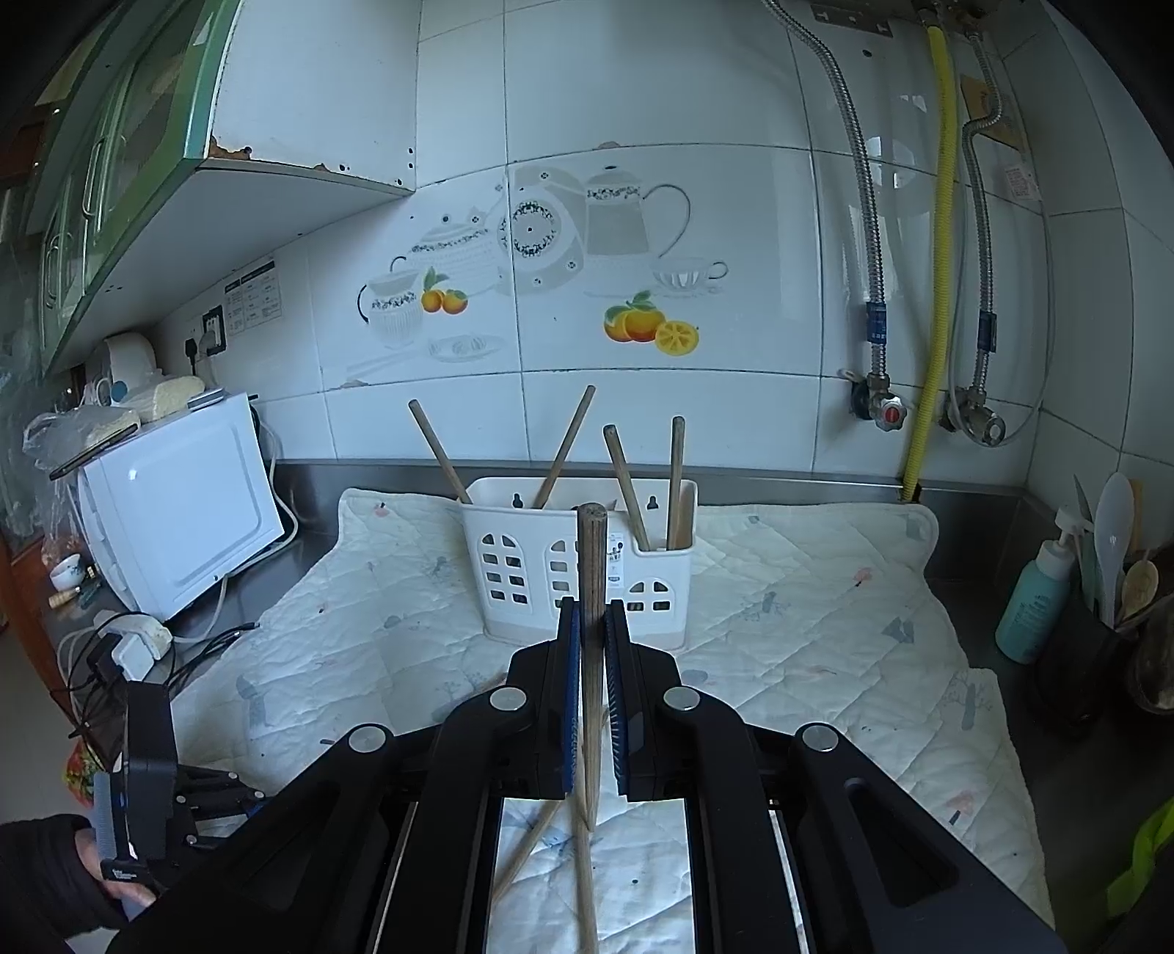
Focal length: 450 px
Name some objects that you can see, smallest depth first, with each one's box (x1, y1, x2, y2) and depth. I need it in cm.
white plastic basket: [460, 478, 696, 650]; 36.8 cm
white quilted mat: [173, 489, 1051, 954]; 41.0 cm

